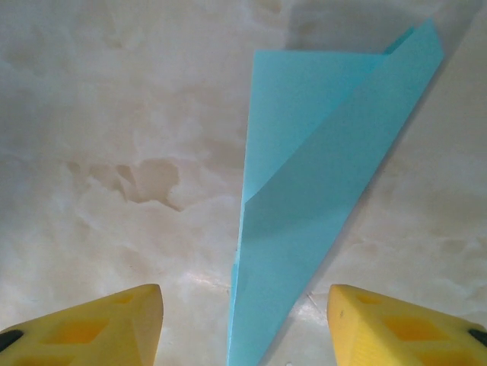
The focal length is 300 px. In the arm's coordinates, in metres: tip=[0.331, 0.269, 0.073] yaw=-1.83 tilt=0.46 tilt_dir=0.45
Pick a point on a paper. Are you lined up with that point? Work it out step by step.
Paper: pixel (329, 112)
Where the gripper would land: (278, 248)
Offset right in the picture ~ 0.022 m
Offset up in the picture ~ 0.064 m
Picture right, in the arm's axes = (cos(yaw), sin(yaw)) = (cos(-1.83), sin(-1.83)) = (-0.256, -0.967)
Picture up, in the arm's axes = (-sin(yaw), cos(yaw)) = (0.967, -0.256)
Move = offset right * picture right + offset up * picture up = 0.022 * (-0.256, -0.967) + 0.064 * (0.967, -0.256) = (0.056, -0.038) m
Target = tip + move = (0.331, 0.269) + (0.056, -0.038) = (0.387, 0.231) m
Distance to move = sqrt(0.056**2 + (-0.038)**2) = 0.068 m
Lined up (within 0.02 m)? 0.068 >= 0.02, so no
